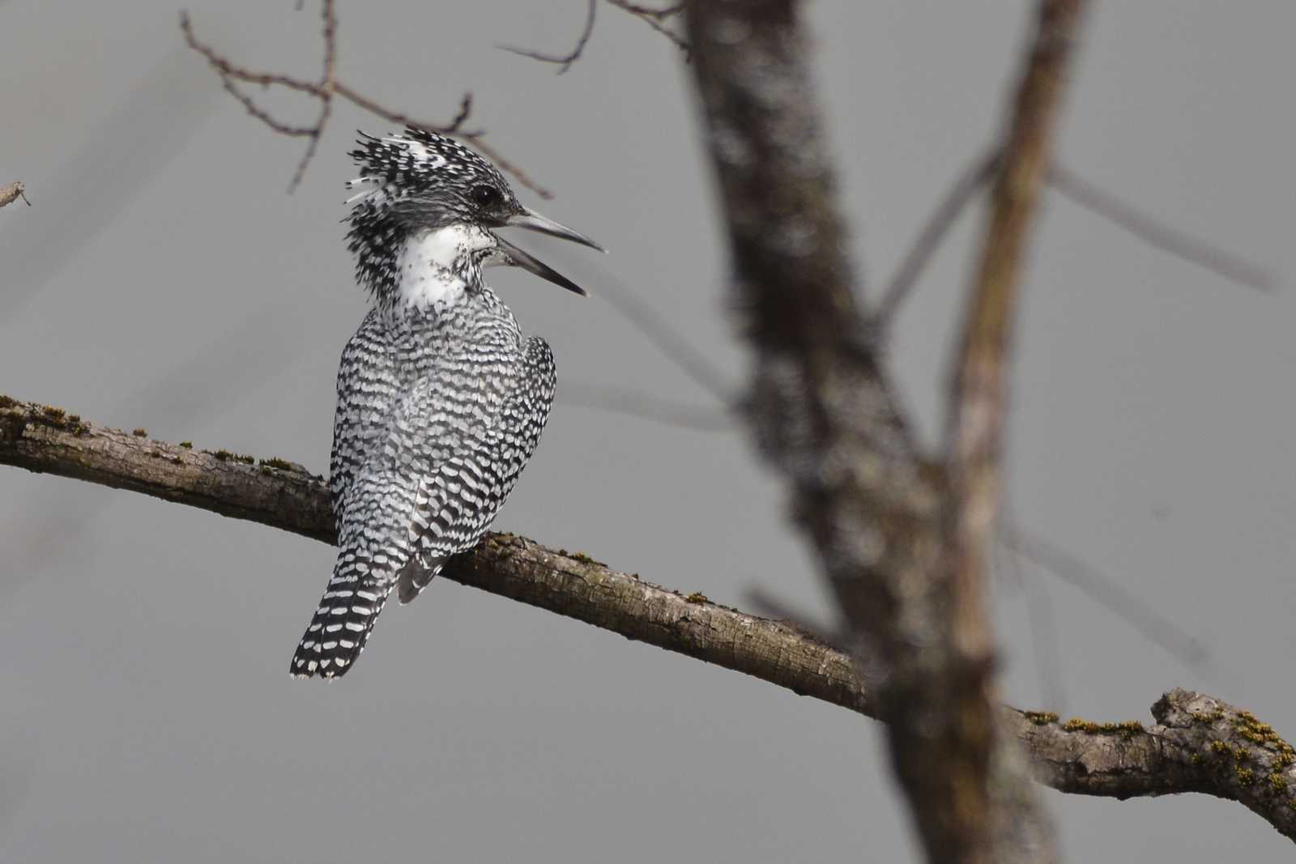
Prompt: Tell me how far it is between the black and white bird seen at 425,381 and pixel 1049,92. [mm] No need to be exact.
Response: 691 mm

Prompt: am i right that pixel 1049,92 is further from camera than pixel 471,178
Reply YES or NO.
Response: NO

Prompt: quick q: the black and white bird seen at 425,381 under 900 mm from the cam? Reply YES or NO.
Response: NO

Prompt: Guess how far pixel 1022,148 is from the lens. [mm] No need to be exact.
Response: 746 mm

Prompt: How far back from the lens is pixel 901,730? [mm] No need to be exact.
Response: 767 mm

